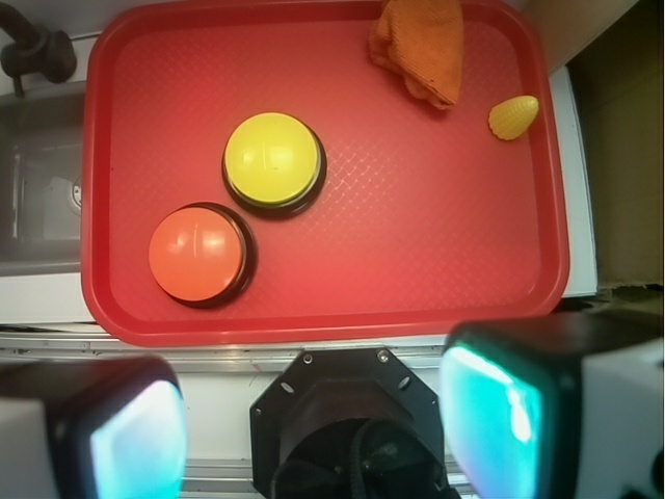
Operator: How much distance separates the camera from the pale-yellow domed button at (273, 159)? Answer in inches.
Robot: The depth is 10.2 inches.
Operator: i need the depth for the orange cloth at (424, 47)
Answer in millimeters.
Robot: Roughly 275 millimeters.
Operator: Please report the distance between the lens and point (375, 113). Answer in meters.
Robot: It's 0.306 meters away.
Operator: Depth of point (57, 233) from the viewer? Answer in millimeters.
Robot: 300 millimeters.
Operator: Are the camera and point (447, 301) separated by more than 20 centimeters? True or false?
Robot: True.
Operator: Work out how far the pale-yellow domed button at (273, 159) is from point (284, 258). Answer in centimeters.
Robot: ~8.4 centimeters
